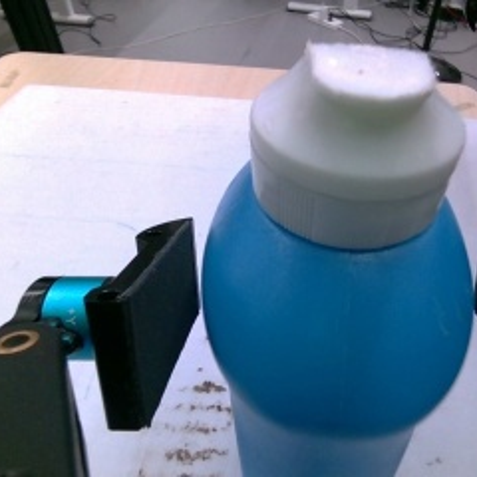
Input: Does the white cap fit in 2.5 in of space side to side? Answer yes or no.
Output: yes
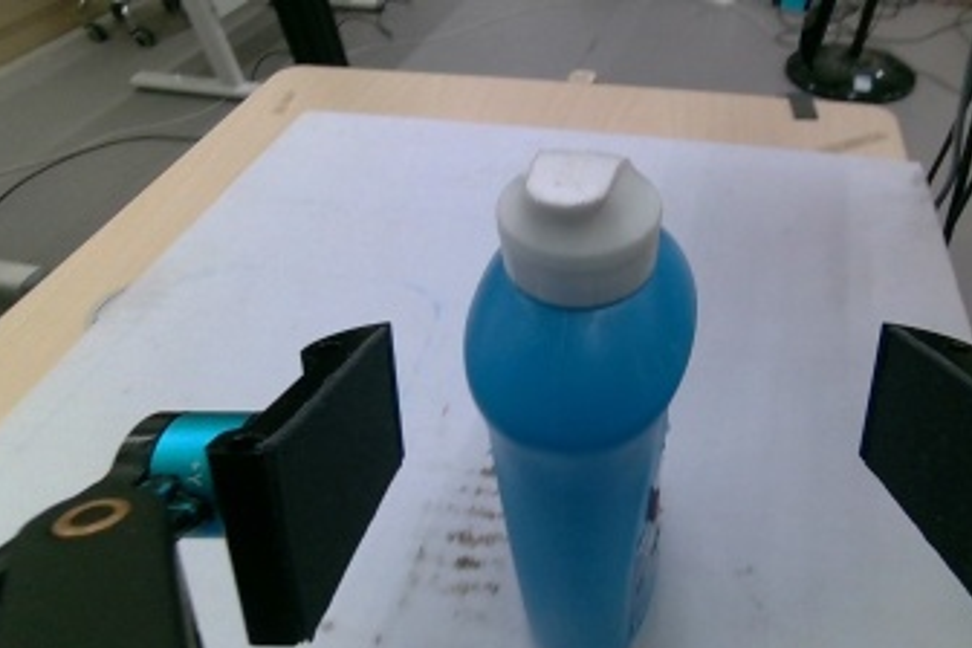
Input: Does the bottle fit in 2.5 in of space side to side? Answer yes or no.
Output: yes
